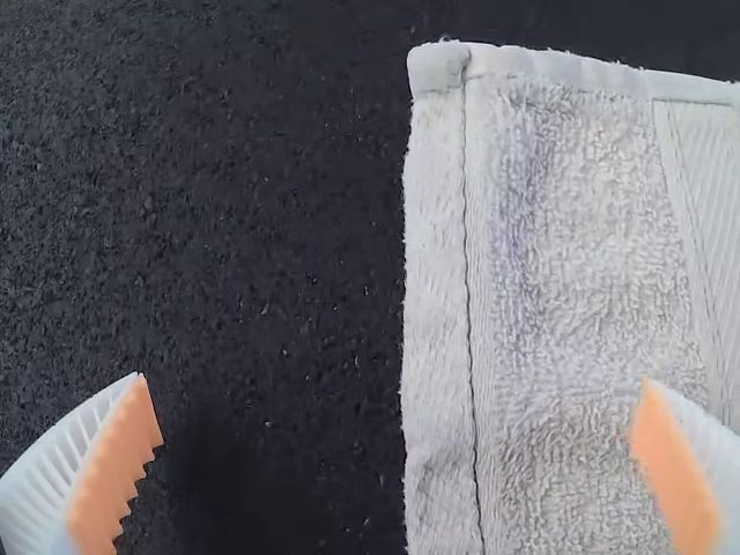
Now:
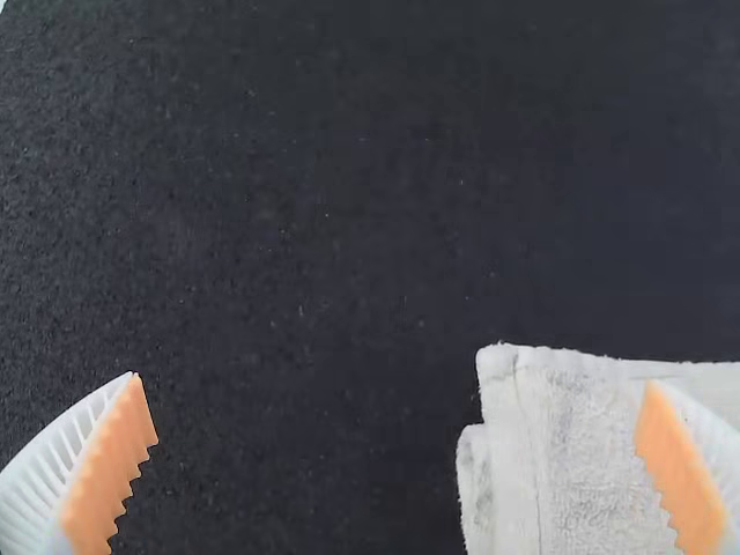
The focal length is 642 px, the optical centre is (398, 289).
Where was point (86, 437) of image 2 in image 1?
on the gripper
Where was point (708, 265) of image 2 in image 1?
out of view
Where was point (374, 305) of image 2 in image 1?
out of view
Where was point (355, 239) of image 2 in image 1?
out of view
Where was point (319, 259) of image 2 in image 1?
out of view
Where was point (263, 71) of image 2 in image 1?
[35, 255]
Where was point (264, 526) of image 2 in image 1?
out of view
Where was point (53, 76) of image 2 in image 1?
out of view
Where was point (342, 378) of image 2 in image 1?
out of view
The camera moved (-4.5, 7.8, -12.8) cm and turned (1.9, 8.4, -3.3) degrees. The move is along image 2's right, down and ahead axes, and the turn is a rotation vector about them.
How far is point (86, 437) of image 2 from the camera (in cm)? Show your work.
In image 1: it moves with the camera, so can't triangulate
Depth ≈ 10.0 cm
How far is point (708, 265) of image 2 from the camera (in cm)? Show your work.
In image 1: out of view, so can't triangulate
Depth ≈ 25.2 cm
